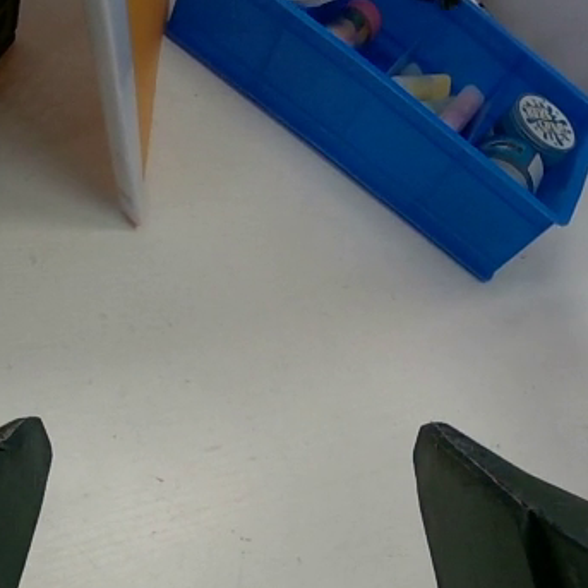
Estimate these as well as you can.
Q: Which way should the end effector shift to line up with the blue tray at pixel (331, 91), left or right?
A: Right
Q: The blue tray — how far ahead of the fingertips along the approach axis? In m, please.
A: 0.392 m
